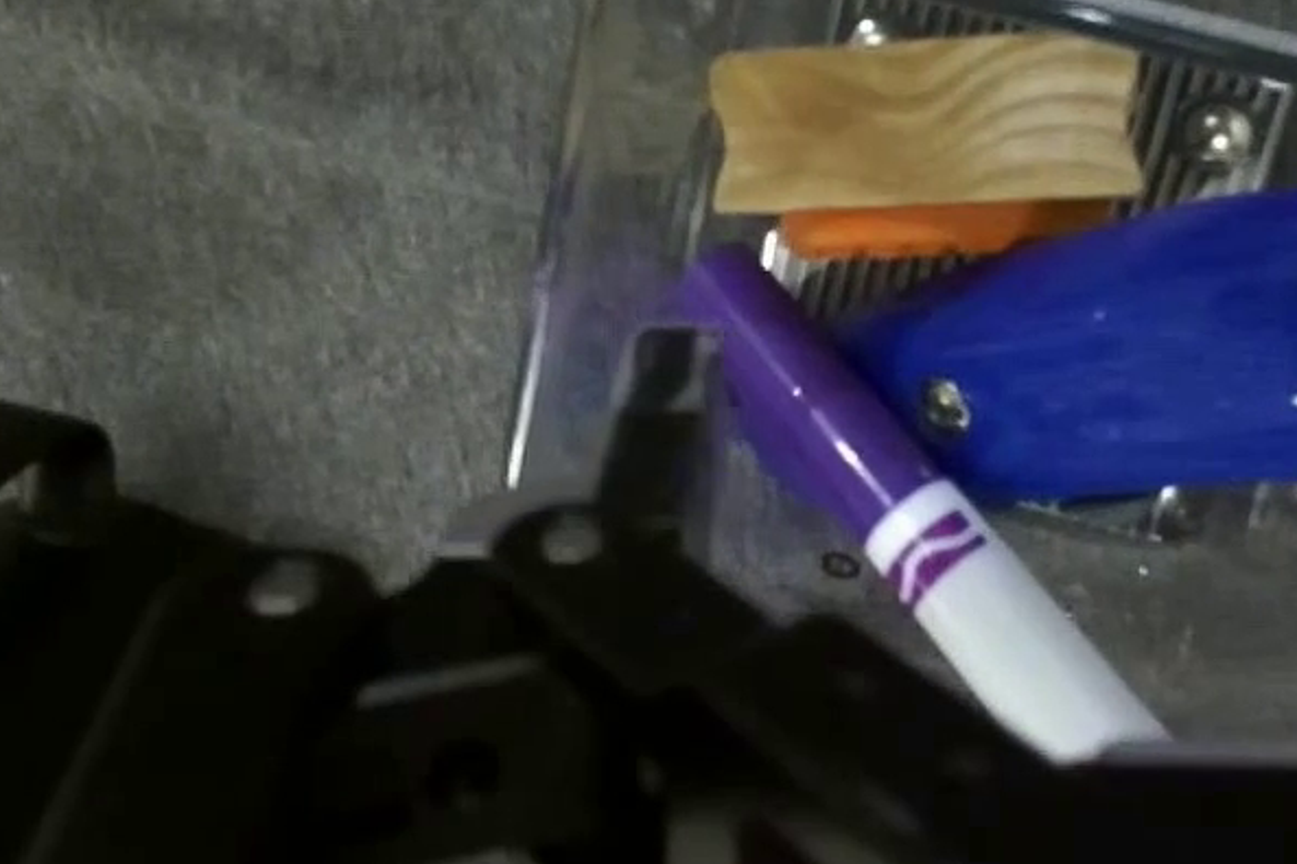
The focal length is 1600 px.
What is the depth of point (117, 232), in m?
0.27
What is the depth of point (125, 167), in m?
0.27
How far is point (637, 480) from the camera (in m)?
0.13
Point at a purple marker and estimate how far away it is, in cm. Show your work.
Position in the image: (830, 440)
Edges: (867, 554), (951, 481)
Size in pixels = √((951 - 867)² + (554 - 481)²) = 111 px
Actual size ≈ 1.4 cm
Distance from the camera = focal length × actual size / size in pixels = 1600 × 1.4 / 111 = 20.2 cm
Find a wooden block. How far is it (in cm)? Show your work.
Position in the image: (926, 119)
Edges: (721, 131), (1126, 113)
Size in pixels = √((1126 - 721)² + (131 - 113)²) = 405 px
Actual size ≈ 5.0 cm
Distance from the camera = focal length × actual size / size in pixels = 1600 × 5.0 / 405 = 19.8 cm
